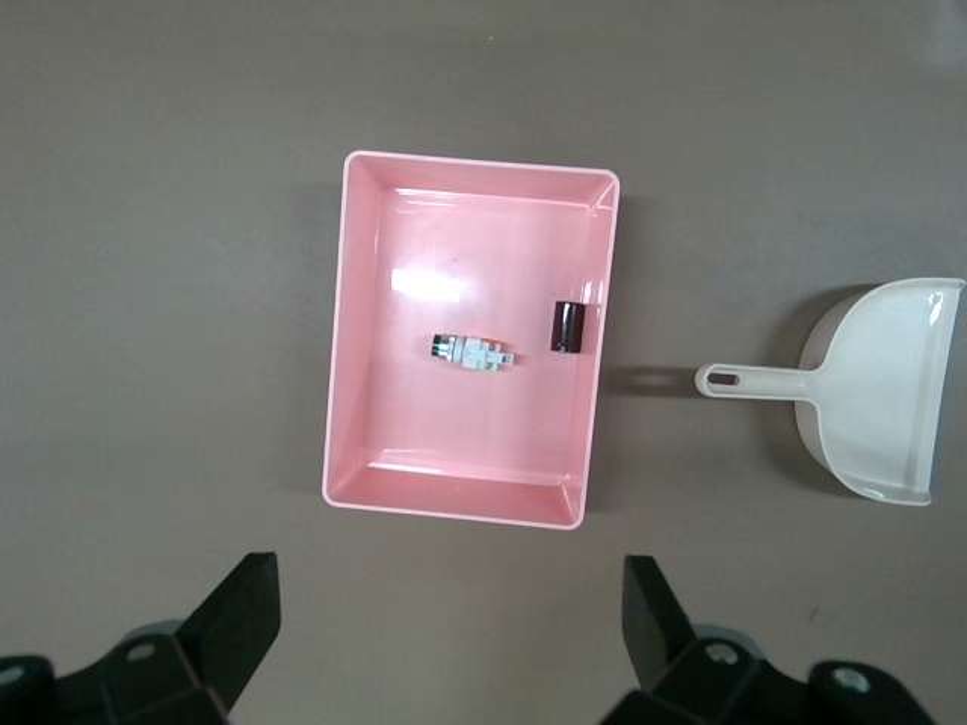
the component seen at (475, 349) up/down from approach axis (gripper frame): 4.4 centimetres up
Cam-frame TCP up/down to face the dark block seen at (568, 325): up
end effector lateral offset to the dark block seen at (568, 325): 9.1 centimetres to the right
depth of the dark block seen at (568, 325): 59.1 centimetres
